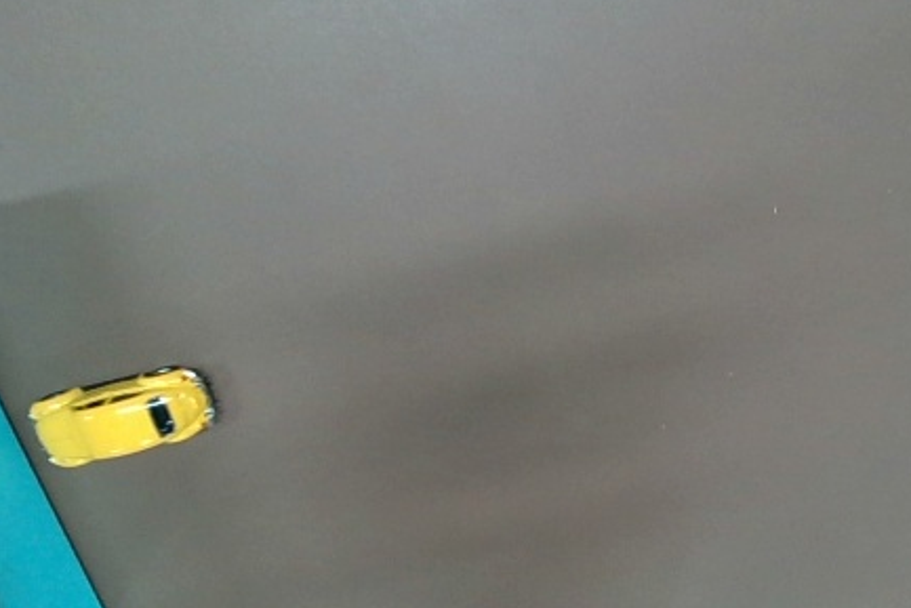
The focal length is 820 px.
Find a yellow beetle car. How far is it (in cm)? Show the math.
Position in the image: (131, 415)
Opposite edges: (39, 435), (211, 395)
Size in pixels = √((211 - 39)² + (435 - 395)²) = 177 px
Real size ≈ 10.3 cm
Depth = focal length · real size / size in pixels = 820 · 10.3 / 177 = 47.7 cm
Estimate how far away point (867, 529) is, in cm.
60.0
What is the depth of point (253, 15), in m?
0.46
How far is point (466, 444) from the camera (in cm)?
55.1
